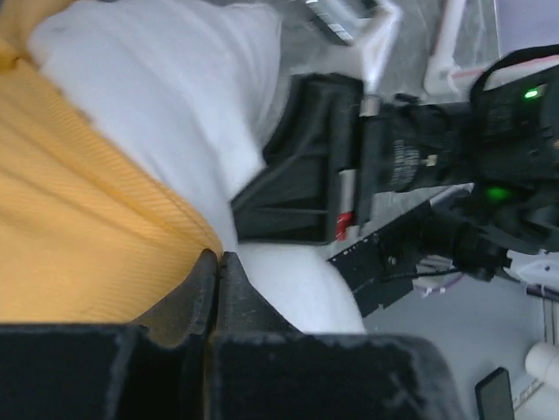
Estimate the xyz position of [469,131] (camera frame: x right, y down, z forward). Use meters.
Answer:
(0.112, -0.047, 0.242)

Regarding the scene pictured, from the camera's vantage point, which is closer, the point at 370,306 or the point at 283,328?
the point at 283,328

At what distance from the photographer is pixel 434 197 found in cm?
62.9

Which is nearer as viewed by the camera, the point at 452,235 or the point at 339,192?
the point at 339,192

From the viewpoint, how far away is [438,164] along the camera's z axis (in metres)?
0.252

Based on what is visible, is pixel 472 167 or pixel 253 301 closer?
pixel 253 301

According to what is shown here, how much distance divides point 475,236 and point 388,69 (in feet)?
0.815

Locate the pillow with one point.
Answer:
(167,94)

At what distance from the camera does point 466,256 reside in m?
0.530

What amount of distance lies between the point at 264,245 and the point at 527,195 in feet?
0.545

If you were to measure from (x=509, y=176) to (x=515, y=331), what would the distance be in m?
0.741

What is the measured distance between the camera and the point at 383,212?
0.576 metres

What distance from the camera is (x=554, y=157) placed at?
0.195m

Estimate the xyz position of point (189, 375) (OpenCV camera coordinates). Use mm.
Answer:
(-11, 21, 48)

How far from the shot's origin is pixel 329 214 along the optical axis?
0.241 meters

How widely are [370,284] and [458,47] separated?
379 millimetres

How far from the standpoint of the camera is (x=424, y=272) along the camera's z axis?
2.074 ft

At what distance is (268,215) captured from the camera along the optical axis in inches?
9.27
